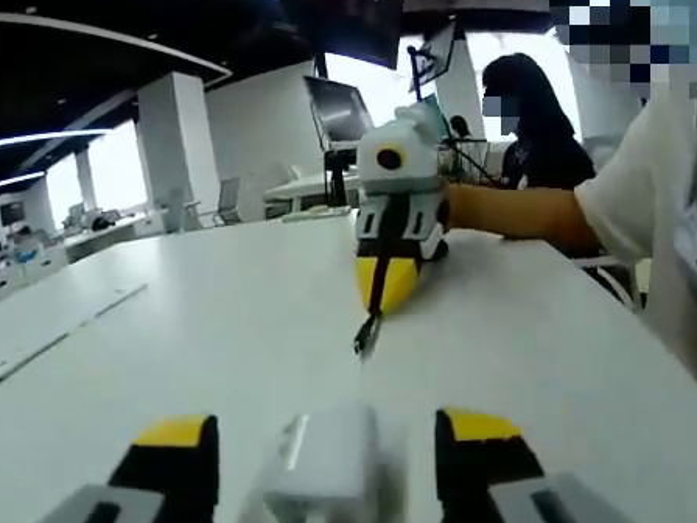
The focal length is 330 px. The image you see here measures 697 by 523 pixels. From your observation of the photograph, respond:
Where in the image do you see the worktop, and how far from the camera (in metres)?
(189,343), 0.258 metres

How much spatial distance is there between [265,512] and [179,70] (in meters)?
5.21

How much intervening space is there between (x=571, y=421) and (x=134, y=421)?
0.25m

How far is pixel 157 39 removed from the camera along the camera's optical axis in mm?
2635

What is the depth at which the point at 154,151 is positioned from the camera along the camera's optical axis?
150.72 inches

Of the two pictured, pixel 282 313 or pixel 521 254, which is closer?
pixel 282 313

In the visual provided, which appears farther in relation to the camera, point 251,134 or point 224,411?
point 251,134

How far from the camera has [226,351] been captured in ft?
0.79

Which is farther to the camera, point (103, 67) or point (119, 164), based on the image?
point (119, 164)

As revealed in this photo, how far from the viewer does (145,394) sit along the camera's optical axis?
0.19 metres

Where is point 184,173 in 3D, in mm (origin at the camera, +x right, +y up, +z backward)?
(-2158, 1181, -3865)

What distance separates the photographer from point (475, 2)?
122.15 inches

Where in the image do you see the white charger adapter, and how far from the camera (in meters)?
[324, 469], 0.088 meters

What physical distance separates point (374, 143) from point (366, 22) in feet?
3.03

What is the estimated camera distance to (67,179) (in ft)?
15.38

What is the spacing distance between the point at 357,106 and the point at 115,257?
35.01 inches

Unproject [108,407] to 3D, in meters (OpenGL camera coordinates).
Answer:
(-0.168, -0.105, -0.170)

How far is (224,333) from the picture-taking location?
27.0 centimetres

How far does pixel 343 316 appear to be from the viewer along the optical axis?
278 mm
